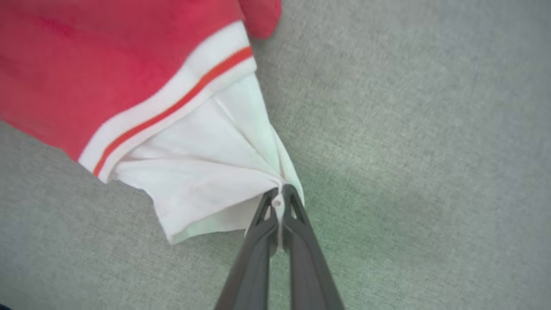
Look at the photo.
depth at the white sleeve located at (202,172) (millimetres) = 102
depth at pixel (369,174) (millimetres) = 125
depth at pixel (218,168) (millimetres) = 103
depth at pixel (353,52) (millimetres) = 126
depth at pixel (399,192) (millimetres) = 126
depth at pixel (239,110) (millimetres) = 102
